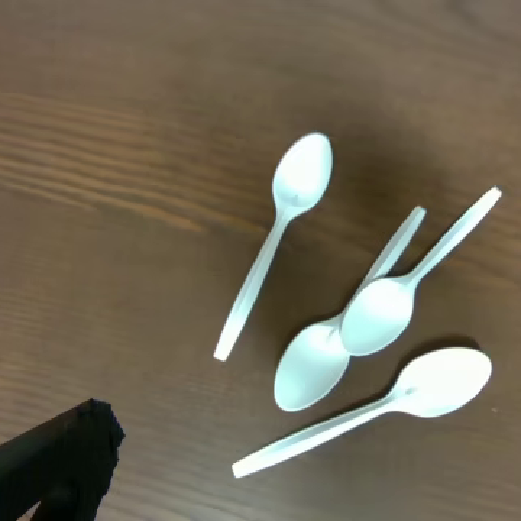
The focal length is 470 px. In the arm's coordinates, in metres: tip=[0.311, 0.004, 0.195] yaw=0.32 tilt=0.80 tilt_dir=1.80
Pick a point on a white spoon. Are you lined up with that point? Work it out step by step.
White spoon: at (446, 377)
Where the gripper would land, going straight down: (300, 427)
Error right in the image ≈ 0.089 m
Error up in the image ≈ 0.030 m
Image right, in the arm's axes = (cos(yaw), sin(yaw)) = (cos(0.32), sin(0.32)) = (0.949, 0.315)
Image up, in the arm's axes = (-sin(yaw), cos(yaw)) = (-0.315, 0.949)
Move = error right × image right + error up × image up = 0.089 × (0.949, 0.315) + 0.030 × (-0.315, 0.949) = (0.075, 0.057) m
New position = tip + move = (0.311, 0.004) + (0.075, 0.057) = (0.386, 0.061) m
Length of the move = √(0.075² + 0.057²) = 0.094 m
Lined up (within 0.02 m)? 0.094 ≥ 0.02, so no
